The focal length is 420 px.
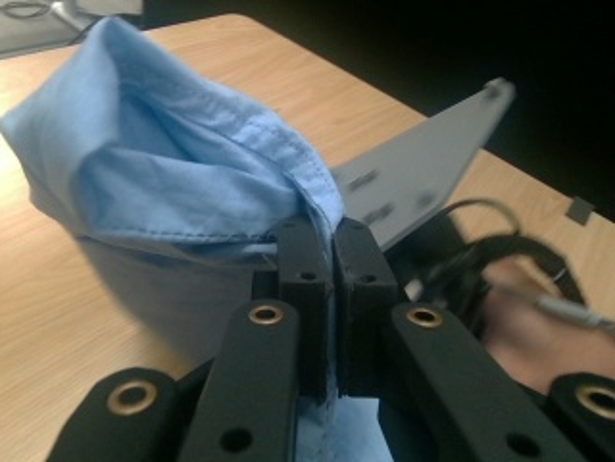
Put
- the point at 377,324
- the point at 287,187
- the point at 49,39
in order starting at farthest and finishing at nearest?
the point at 49,39
the point at 287,187
the point at 377,324

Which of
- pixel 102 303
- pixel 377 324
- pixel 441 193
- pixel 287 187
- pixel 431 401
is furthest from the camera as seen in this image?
pixel 102 303

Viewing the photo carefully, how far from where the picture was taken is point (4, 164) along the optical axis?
1.003ft

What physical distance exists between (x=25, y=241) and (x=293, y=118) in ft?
0.919

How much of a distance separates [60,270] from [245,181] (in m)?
0.213

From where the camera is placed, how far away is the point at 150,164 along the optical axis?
0.099 meters

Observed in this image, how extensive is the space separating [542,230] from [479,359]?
40.3 centimetres

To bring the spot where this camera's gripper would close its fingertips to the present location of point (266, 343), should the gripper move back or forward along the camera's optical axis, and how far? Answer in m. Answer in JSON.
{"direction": "back", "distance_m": 0.050}

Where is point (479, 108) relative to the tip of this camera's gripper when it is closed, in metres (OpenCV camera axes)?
(0.065, -0.056, 0.054)

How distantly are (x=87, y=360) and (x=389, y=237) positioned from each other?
0.180 meters

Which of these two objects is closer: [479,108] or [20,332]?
[479,108]

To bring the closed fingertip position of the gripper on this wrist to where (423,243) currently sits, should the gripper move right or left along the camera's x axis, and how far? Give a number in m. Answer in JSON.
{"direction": "right", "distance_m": 0.044}

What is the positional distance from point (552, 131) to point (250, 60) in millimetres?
412

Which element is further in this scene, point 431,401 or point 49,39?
point 49,39

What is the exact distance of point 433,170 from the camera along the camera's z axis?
0.541 feet

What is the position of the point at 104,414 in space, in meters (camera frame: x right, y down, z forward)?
(-0.026, 0.024, 0.052)

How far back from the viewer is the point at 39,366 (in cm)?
21.6

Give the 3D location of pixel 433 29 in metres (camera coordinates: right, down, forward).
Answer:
(0.176, -0.283, 0.596)

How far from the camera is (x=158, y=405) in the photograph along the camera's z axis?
0.054m

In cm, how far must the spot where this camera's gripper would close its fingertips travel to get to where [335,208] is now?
1.5

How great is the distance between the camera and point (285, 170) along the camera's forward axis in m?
0.108

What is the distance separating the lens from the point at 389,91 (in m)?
0.652

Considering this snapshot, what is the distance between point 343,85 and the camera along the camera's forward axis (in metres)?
0.520

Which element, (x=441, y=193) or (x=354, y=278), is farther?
(x=441, y=193)

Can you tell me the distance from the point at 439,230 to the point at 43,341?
0.716 ft

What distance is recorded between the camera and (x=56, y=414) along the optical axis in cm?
20.3

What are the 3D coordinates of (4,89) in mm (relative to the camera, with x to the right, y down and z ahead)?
(-280, -131, 366)
